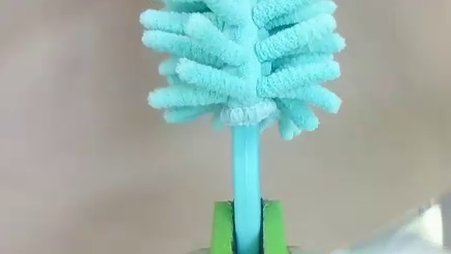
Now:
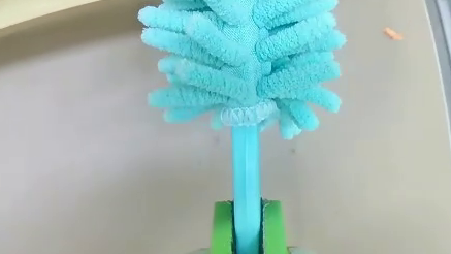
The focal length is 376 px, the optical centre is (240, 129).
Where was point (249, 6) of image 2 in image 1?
moved
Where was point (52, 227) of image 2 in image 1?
hidden
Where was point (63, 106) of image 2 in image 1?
out of view
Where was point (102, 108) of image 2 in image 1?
out of view
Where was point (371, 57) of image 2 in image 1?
out of view
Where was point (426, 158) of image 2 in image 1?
out of view
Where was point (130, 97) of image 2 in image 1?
out of view
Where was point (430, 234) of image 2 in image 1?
out of view
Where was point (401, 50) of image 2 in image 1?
out of view
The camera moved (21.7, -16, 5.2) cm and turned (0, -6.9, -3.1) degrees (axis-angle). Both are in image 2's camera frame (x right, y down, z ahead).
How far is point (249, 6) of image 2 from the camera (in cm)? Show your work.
Same point in image 1: it moved, so can't triangulate
Depth by eye ≈ 11.5 cm
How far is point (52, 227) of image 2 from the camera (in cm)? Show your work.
Same point in image 1: hidden, so can't triangulate
Depth by eye ≈ 34.2 cm
